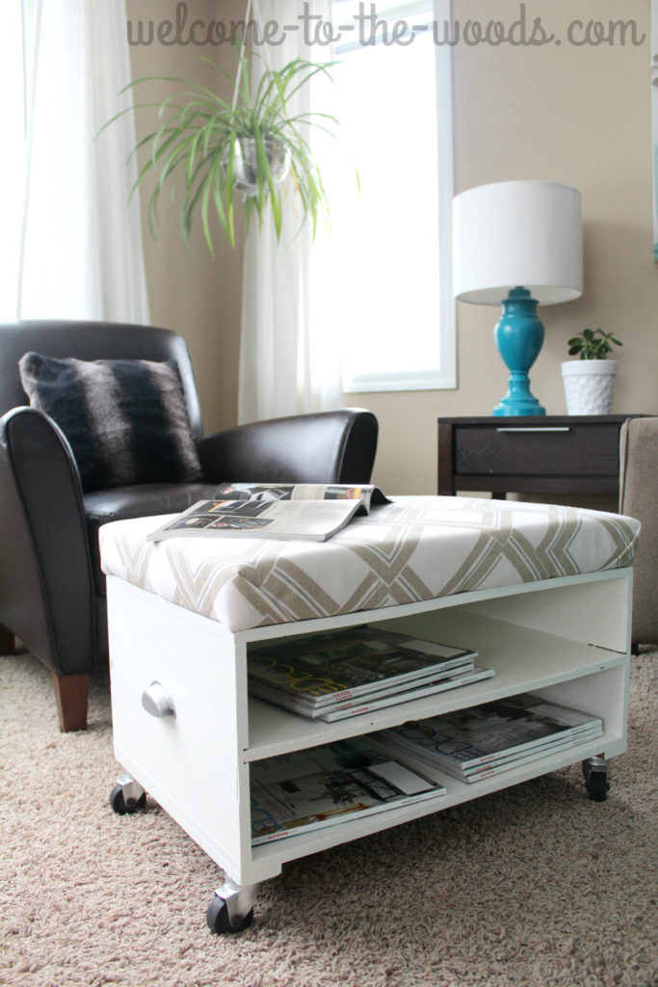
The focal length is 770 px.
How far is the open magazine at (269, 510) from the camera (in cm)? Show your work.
Opposite edges: (149, 537), (390, 502)
Physical span ≈ 31.4 cm
Span in the image = √((390 - 149)² + (537 - 502)²) = 244 px
Depth = focal length · physical span / span in the image = 770 · 31.4 / 244 = 99.1 cm
